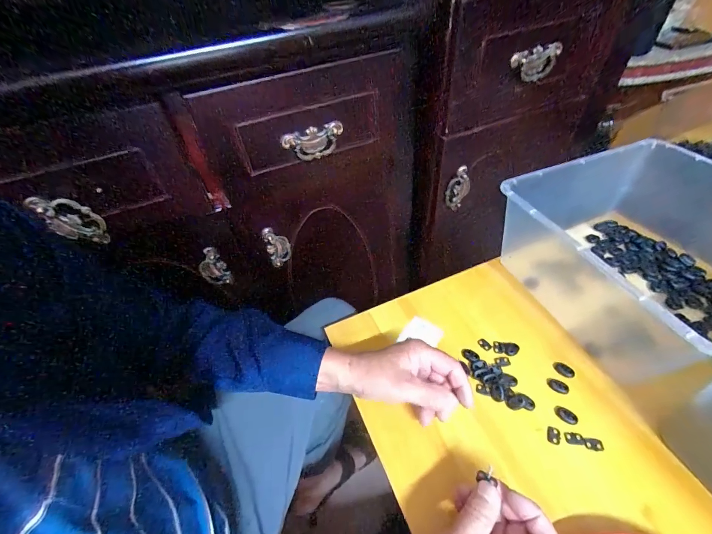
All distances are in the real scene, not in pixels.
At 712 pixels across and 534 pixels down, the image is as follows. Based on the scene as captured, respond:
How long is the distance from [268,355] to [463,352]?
0.852ft

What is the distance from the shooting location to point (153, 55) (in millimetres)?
314

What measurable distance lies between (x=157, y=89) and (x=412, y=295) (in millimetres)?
422

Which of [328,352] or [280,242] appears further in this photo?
[280,242]

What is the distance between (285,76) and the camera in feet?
1.290

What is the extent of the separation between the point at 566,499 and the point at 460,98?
1.733ft

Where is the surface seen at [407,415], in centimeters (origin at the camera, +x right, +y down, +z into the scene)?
(6.2, 17.9, 38.4)

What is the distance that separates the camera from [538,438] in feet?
1.201

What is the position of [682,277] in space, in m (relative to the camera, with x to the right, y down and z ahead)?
(0.495, 0.016, 0.485)

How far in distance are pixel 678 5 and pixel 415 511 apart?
1648 mm

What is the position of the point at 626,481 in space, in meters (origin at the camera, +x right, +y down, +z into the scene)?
(0.280, 0.222, 0.330)

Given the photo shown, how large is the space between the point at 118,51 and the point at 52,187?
0.188m

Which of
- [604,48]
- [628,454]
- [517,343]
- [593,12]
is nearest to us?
[628,454]

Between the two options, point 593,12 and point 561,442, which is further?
point 593,12

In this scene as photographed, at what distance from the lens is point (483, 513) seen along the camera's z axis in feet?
0.887

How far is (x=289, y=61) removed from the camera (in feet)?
1.223

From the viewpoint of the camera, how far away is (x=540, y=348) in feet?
1.412

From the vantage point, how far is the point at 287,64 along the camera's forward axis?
14.84 inches

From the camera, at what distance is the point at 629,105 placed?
98.3 cm

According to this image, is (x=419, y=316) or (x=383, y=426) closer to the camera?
(x=383, y=426)

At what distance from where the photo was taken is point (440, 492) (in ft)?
1.109

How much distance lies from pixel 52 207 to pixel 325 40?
1.251 feet

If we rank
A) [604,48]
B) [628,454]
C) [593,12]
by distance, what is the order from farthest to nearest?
[604,48] > [593,12] > [628,454]
